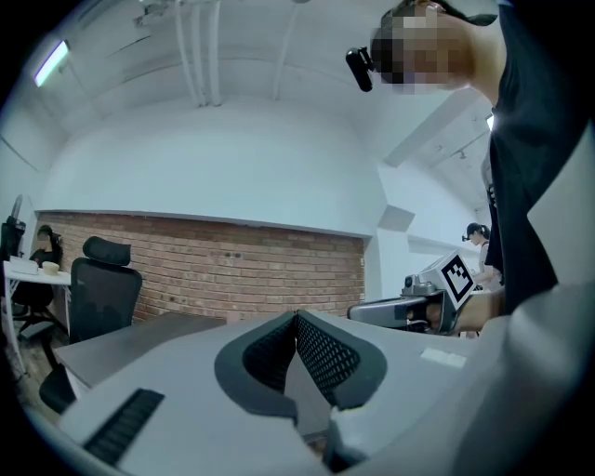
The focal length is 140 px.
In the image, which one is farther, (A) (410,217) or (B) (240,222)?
(A) (410,217)

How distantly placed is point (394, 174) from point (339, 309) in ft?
4.375

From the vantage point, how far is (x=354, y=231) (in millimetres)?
1093

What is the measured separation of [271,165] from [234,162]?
293mm

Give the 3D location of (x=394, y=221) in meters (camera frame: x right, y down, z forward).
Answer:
(0.856, -0.160, 1.087)

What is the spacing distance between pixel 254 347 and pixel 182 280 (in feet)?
3.638

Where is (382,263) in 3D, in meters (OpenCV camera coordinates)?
(0.685, 0.190, 1.020)

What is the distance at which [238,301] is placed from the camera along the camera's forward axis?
2.903 feet

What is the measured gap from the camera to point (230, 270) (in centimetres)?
92.5

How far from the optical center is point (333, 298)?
1057mm

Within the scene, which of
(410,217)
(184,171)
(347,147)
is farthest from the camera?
(347,147)

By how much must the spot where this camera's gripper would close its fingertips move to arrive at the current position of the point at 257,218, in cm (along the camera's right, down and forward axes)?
(-27.6, -20.1, 81.2)

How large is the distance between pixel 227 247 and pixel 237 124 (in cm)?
121.1

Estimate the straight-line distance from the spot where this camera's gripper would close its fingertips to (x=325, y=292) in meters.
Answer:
1.035

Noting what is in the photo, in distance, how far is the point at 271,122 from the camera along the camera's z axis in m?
1.202

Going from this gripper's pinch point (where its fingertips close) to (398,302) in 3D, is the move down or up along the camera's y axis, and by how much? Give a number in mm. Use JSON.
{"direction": "down", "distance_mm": 27}

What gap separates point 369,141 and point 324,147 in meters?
0.569

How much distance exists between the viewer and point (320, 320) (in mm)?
93

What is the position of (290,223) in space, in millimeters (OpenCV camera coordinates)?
(-44, -113, 971)

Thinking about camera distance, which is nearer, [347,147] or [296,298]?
[296,298]

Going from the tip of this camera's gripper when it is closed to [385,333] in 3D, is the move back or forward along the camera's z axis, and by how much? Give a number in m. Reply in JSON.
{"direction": "back", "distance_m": 0.048}

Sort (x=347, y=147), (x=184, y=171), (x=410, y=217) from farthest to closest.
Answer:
1. (x=347, y=147)
2. (x=410, y=217)
3. (x=184, y=171)

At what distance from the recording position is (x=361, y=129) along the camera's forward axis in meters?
1.422

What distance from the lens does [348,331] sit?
7.1 cm

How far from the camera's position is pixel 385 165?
112.3 cm

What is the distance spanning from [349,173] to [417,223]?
102.3 cm

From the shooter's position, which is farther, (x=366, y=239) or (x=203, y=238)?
(x=366, y=239)
